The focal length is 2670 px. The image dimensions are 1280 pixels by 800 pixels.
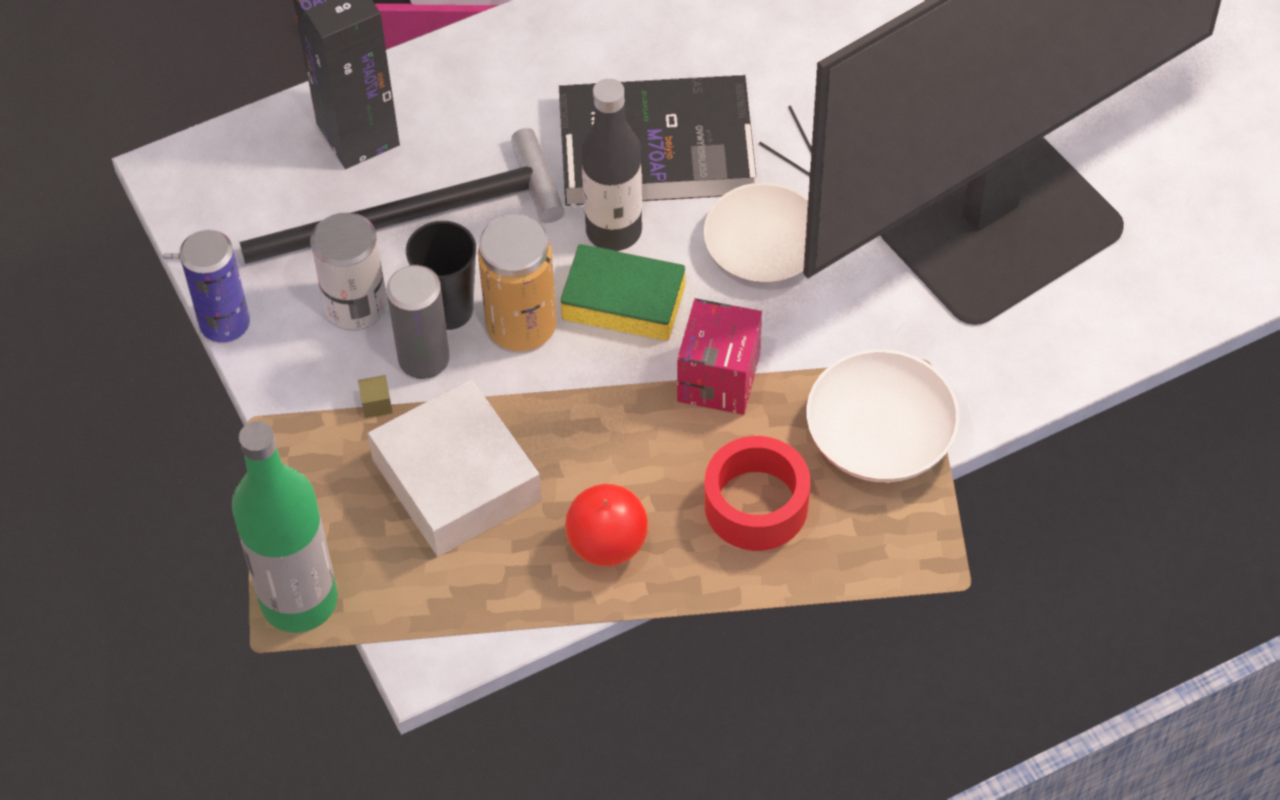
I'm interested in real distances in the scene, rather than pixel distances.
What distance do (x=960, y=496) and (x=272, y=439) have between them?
1288 mm

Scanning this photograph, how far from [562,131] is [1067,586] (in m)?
0.93

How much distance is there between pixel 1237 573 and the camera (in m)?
3.32

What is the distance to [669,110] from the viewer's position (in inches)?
112.47

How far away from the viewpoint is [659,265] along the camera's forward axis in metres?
2.75

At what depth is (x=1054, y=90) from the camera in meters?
2.64

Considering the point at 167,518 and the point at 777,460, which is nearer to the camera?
the point at 777,460

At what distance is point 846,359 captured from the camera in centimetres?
267.4

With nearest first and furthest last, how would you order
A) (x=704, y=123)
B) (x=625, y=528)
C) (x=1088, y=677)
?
(x=625, y=528)
(x=704, y=123)
(x=1088, y=677)

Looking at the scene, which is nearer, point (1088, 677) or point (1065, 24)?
point (1065, 24)

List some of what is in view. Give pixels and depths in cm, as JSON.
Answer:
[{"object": "cup", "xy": [448, 264], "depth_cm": 273.8}, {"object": "bottle", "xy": [282, 537], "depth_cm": 240.9}]

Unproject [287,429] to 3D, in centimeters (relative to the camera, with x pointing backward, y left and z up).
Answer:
(-268.7, 35.4, -3.0)

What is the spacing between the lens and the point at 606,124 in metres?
2.64

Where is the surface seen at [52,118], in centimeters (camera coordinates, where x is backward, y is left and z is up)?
(-373.1, 82.0, 39.3)

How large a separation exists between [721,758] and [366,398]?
77.6 cm

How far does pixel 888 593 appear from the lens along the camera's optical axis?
2.58 meters

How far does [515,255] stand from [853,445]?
1.267 feet

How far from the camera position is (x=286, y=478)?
93.96 inches
